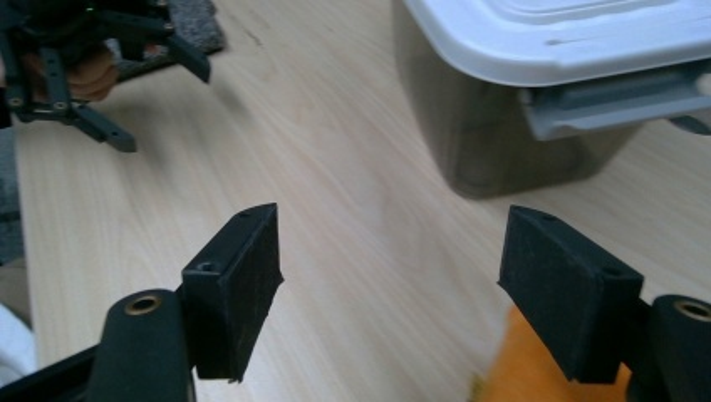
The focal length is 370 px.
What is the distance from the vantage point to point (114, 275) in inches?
10.20

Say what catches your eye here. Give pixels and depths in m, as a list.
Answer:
- lidded box (537, 92): 0.174 m

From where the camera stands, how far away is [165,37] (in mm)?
296

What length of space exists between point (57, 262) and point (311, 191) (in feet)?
0.639

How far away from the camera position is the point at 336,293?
0.787 ft

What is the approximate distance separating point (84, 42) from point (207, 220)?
160 mm

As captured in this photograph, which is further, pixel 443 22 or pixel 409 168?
pixel 409 168

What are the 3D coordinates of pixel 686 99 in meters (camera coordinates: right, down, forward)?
(0.152, -0.047, 0.167)

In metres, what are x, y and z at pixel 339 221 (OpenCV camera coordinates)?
(-0.012, 0.016, 0.273)

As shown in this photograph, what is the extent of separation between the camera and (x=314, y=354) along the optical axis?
8.59 inches

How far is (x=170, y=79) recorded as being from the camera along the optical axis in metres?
0.397

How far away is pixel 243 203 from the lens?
289 mm

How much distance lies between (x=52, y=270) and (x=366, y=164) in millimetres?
248

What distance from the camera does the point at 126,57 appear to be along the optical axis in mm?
298

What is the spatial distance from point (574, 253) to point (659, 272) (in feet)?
0.729

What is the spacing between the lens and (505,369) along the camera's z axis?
7.92 inches

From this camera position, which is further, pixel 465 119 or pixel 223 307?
pixel 465 119

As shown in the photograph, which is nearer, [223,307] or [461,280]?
[223,307]
